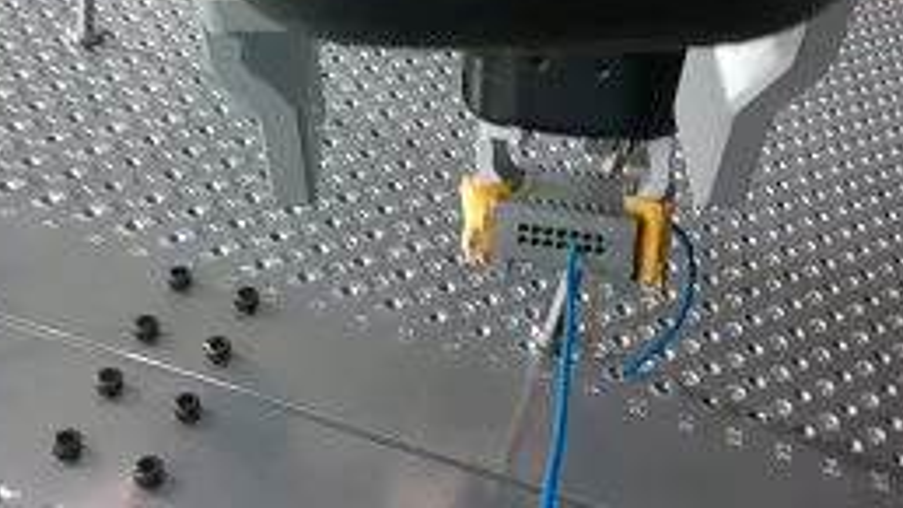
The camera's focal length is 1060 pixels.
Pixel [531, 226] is 8.1 centimetres above the table.
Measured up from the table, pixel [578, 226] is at 8.5 centimetres.
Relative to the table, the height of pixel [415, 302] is 0.0 centimetres.
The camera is 32.4 centimetres above the table.
